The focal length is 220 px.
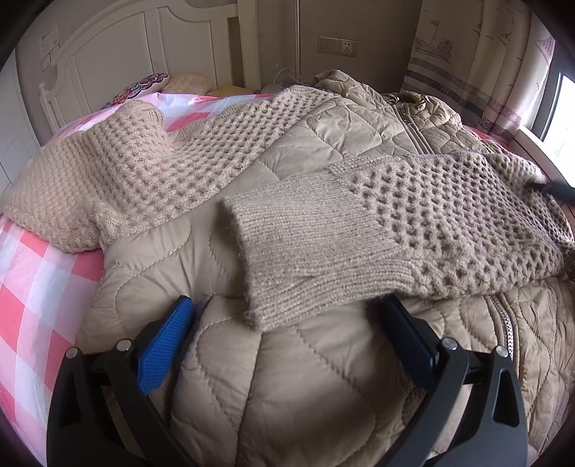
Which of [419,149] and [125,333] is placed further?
[419,149]

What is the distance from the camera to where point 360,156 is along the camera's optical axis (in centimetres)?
18.6

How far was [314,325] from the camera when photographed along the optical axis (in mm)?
88

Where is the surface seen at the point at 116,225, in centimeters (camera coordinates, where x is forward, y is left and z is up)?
(11.1, 10.9, 0.8)

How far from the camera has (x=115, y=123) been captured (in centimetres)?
14.9

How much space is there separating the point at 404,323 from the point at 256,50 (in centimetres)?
103.6

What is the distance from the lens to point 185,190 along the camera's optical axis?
0.141 m

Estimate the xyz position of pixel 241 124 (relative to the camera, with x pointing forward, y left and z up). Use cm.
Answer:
(20.7, 4.8, 11.7)

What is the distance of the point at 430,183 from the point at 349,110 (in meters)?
0.133

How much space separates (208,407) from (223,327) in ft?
0.116

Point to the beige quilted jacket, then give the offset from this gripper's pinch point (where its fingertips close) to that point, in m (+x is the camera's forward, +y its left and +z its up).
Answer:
(288, 388), offset (-0.060, 0.000, -0.023)

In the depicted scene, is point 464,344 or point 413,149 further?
point 413,149

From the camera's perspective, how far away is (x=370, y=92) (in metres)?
0.265

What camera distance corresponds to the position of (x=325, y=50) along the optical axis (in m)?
0.705

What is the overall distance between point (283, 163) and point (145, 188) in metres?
0.110

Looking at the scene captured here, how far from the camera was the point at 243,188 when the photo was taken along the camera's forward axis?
14.6 cm

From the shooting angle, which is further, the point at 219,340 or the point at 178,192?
the point at 178,192

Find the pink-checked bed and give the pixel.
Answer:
[32, 280]

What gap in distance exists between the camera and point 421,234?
121 mm
